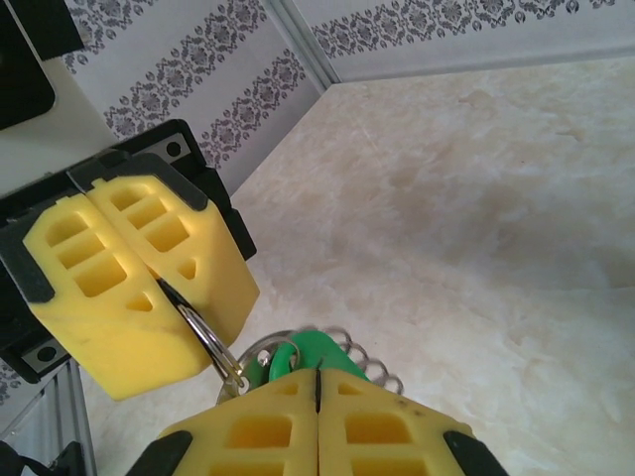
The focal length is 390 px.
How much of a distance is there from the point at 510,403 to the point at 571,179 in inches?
8.15

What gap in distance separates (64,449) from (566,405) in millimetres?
585

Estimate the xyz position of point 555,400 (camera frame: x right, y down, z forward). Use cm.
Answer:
(15.4, 10.3, 25.1)

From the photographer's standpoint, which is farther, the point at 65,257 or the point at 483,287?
the point at 483,287

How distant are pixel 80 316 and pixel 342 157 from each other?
53.7 cm

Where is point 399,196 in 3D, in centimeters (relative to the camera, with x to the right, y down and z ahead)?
(9.7, -5.4, 46.2)

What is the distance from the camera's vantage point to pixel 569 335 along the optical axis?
0.886 ft

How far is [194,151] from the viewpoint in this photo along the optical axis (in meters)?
0.168

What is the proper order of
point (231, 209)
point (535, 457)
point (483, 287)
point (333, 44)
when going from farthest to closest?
1. point (333, 44)
2. point (483, 287)
3. point (535, 457)
4. point (231, 209)

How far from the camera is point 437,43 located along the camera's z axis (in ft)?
1.928

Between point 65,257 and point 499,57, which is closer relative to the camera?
point 65,257

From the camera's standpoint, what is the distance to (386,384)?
324 mm

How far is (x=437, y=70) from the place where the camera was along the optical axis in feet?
2.029

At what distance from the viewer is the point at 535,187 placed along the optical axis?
36.2 cm

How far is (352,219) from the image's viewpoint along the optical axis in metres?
0.486

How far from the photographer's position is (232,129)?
2.486ft

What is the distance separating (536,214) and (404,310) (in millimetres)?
145
